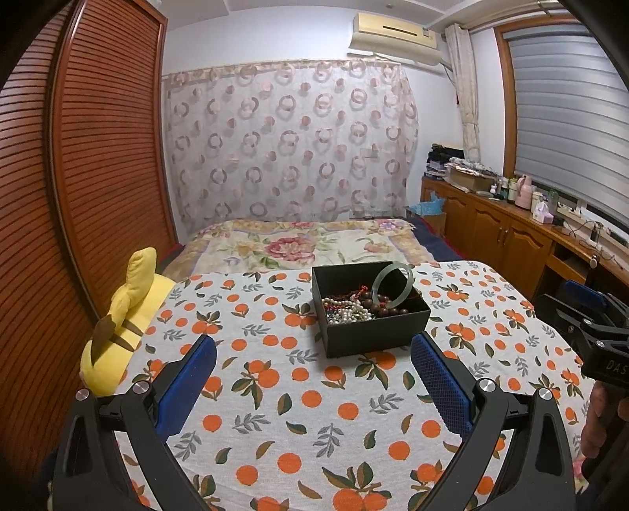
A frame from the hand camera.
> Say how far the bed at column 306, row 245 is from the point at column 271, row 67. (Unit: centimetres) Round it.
As the crow flies, the bed at column 306, row 245 to the point at column 271, row 67 is 166 cm.
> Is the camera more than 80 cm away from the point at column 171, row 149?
Yes
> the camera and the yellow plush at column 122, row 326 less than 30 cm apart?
No
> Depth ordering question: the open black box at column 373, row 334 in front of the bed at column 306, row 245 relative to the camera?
Yes
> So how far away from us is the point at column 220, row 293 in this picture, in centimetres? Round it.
From the viewpoint of this photo, the point at column 220, row 293 is 40 cm away.
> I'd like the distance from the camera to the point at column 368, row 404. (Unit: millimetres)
The camera sees the point at column 368, row 404 at a depth of 218 mm.
